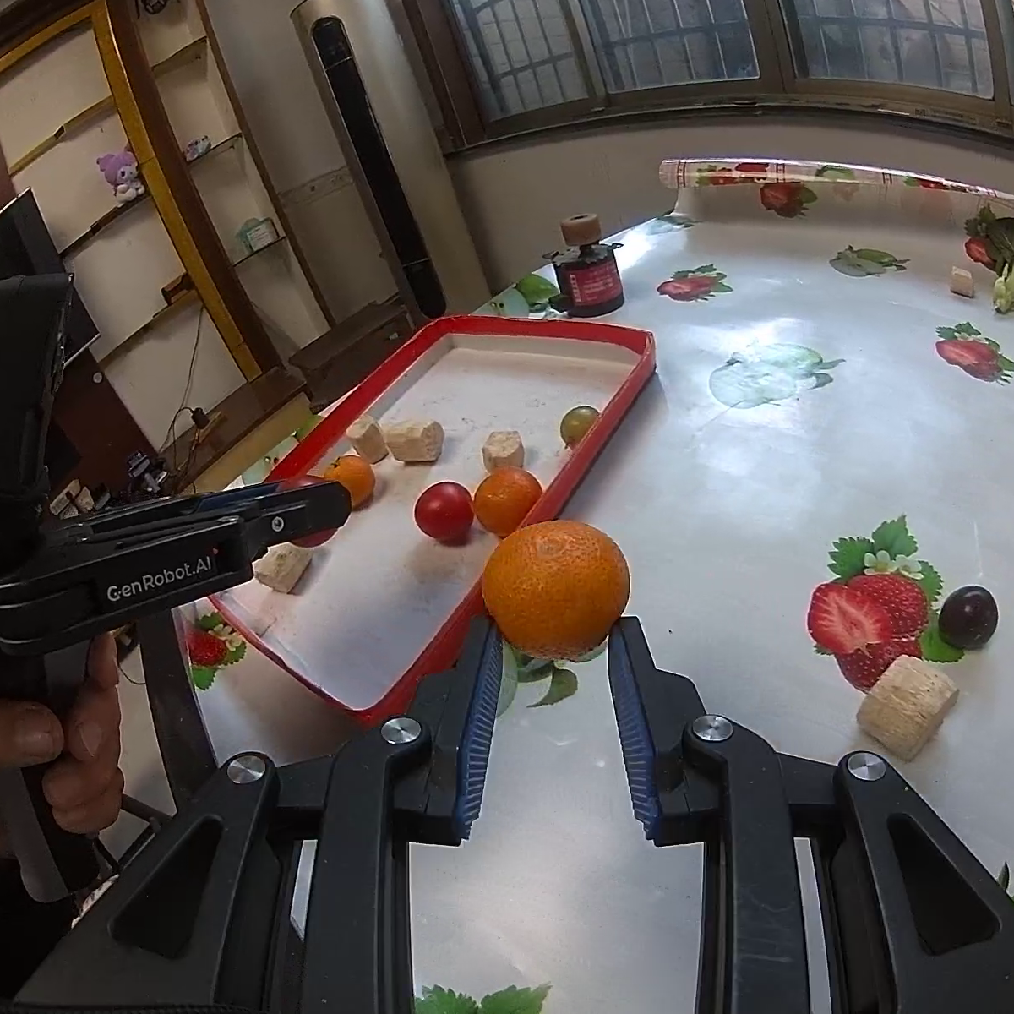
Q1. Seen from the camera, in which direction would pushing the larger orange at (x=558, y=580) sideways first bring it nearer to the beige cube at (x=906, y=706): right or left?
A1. Right

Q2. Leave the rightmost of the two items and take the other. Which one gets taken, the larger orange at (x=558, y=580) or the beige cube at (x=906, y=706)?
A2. The larger orange

